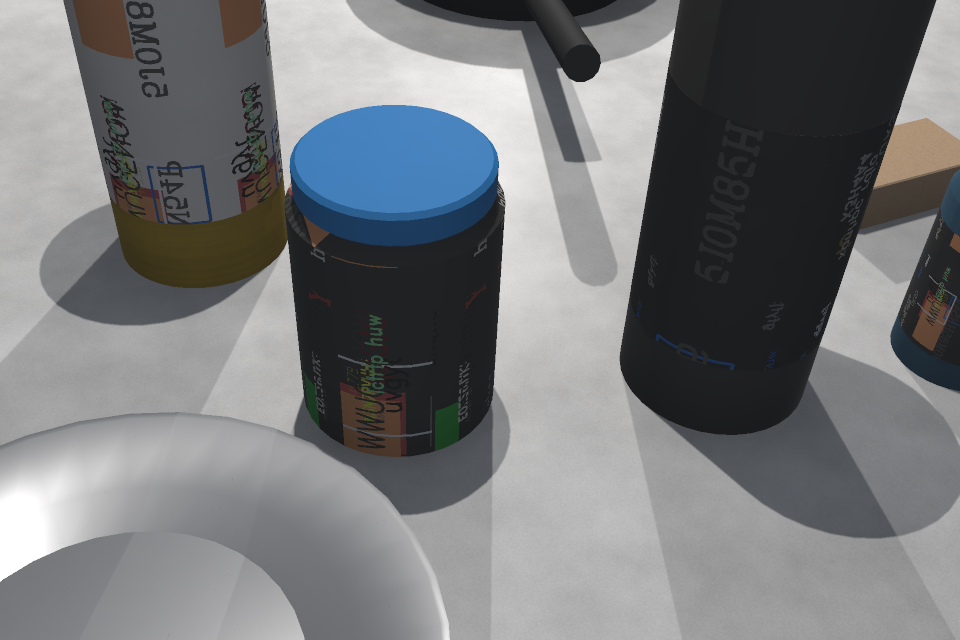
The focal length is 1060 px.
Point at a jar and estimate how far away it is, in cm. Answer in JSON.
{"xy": [396, 276], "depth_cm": 38.5}
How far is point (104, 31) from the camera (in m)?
0.448
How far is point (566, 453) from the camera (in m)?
0.463
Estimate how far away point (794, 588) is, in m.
0.414
